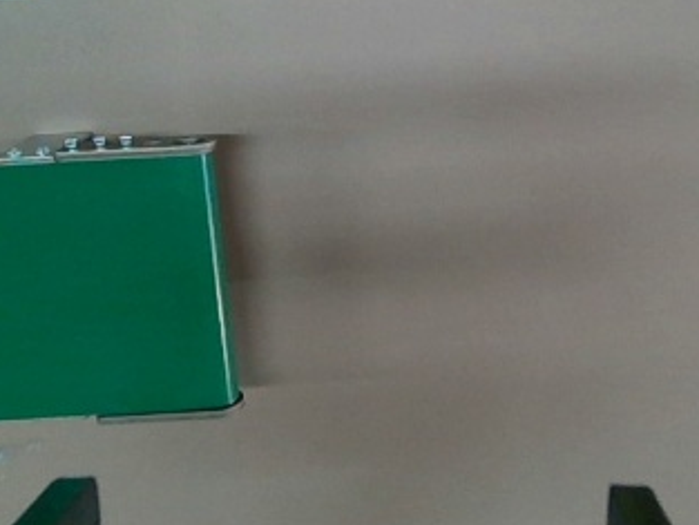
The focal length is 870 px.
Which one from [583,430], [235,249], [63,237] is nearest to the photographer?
[63,237]

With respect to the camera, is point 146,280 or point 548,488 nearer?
point 146,280

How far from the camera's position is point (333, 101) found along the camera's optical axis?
51.8 cm

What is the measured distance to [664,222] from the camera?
53.7cm

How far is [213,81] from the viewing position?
0.516 metres

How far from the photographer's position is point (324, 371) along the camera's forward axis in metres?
0.581

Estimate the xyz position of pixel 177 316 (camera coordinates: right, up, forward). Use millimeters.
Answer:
(-95, -29, 497)

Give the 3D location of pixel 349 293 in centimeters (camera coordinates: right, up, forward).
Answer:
(0.1, -1.9, 56.1)

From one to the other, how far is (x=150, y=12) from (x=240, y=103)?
7.3 cm

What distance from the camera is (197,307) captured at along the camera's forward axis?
49.5cm

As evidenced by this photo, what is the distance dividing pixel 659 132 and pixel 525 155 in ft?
0.277

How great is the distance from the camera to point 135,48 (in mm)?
511

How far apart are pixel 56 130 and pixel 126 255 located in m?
0.103

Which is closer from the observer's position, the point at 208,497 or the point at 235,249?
the point at 235,249

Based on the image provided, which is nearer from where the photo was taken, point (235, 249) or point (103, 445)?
point (235, 249)

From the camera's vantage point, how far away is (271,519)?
2.039 feet

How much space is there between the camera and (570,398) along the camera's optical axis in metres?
0.582

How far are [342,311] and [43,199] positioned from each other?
19.5cm

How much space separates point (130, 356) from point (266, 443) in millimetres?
136

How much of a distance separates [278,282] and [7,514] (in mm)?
256

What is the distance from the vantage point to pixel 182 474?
61.1 centimetres

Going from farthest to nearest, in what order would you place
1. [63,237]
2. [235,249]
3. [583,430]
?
[583,430], [235,249], [63,237]

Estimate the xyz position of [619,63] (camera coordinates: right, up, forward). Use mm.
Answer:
(163, 120, 503)
